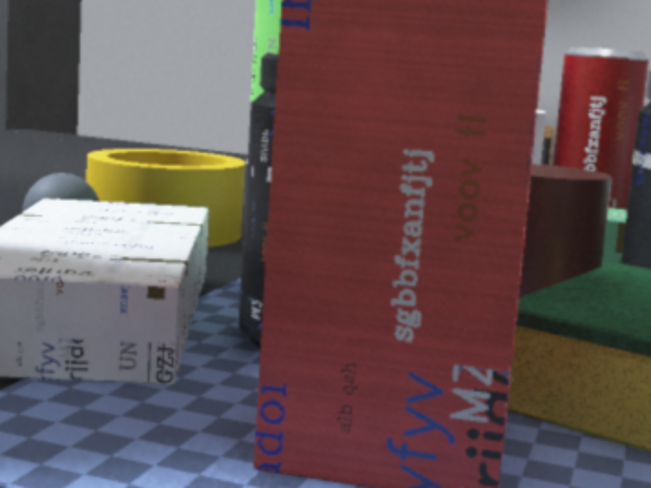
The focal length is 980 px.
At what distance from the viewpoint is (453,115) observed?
253 millimetres

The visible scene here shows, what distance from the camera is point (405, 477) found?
274mm

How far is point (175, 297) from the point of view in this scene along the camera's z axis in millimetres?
342

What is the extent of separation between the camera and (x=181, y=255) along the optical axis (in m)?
0.388

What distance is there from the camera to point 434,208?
0.259 meters

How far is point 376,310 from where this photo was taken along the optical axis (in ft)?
0.876

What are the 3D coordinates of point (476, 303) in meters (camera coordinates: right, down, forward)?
(0.040, 0.016, 0.261)

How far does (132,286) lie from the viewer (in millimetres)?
341

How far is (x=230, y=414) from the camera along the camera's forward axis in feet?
1.067

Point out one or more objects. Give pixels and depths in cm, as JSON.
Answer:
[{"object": "sponge", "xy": [646, 357], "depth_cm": 31.2}, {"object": "box", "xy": [72, 295], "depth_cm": 34.0}]
